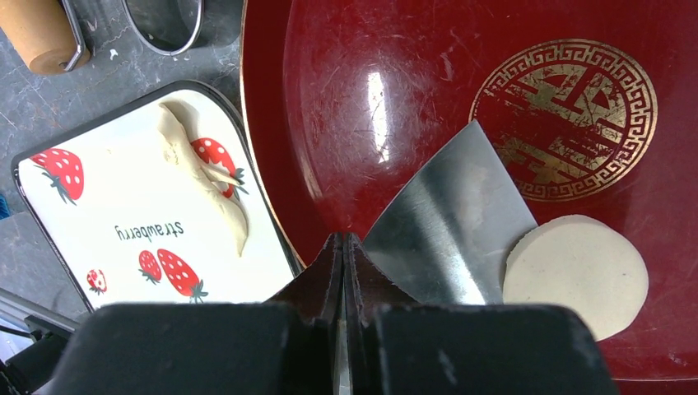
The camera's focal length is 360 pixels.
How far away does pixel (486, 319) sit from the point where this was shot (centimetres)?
Its depth is about 3.3 centimetres.
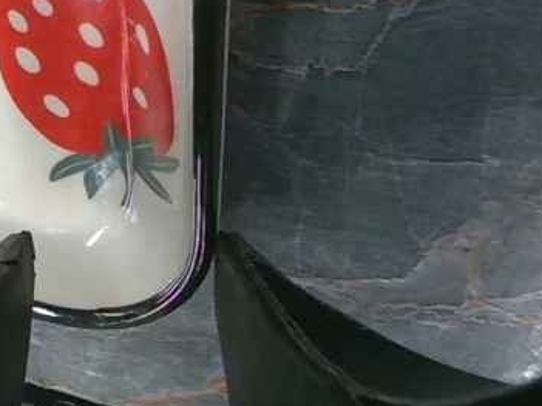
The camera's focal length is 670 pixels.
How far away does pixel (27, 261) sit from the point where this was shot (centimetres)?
Its depth is about 12.7 centimetres.
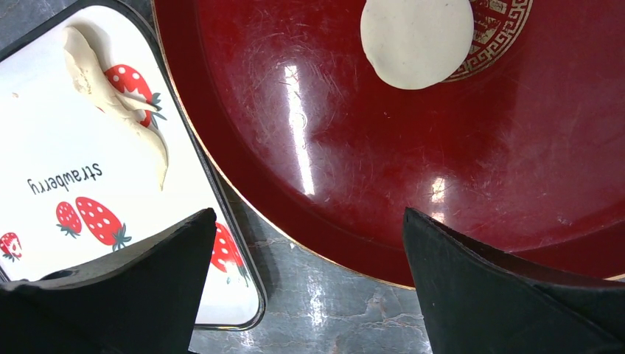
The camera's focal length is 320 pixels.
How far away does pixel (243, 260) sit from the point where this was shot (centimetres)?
Its depth is about 23.4 centimetres.
